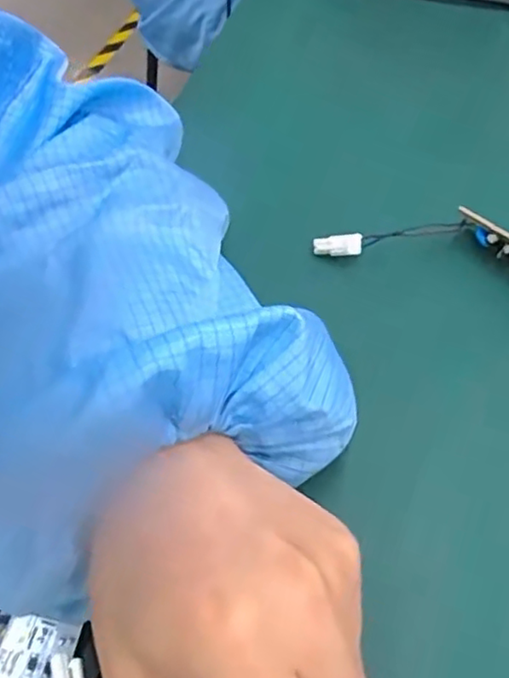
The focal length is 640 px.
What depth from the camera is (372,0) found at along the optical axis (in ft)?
1.734

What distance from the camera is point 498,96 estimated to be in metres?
0.541

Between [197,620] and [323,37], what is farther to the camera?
[323,37]

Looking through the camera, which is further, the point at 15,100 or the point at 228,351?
the point at 15,100

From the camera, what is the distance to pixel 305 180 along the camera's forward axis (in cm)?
73.6

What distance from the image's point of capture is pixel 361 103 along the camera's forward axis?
61.7 centimetres

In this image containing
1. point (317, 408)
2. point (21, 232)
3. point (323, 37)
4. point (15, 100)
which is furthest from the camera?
point (323, 37)

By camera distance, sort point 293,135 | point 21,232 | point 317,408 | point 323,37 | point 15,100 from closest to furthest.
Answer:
1. point 317,408
2. point 21,232
3. point 15,100
4. point 323,37
5. point 293,135

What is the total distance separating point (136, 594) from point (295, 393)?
81mm

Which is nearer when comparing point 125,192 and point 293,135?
point 125,192

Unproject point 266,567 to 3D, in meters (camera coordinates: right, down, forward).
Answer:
(0.004, 0.062, 0.177)

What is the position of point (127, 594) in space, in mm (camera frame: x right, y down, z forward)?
(-35, 72, 186)

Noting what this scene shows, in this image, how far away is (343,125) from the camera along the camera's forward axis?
65.4 centimetres

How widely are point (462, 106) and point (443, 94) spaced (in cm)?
2.1

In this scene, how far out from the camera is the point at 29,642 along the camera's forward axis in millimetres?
224

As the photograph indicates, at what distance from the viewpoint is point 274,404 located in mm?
222

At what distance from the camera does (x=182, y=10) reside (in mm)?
1020

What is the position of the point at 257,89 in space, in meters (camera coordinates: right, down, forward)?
(0.006, -0.275, 0.690)

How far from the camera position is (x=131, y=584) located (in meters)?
0.185

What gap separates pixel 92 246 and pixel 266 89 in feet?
1.610

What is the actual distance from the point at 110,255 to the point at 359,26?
1.349 ft

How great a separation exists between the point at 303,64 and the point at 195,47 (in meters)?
0.502

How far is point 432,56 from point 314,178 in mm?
215
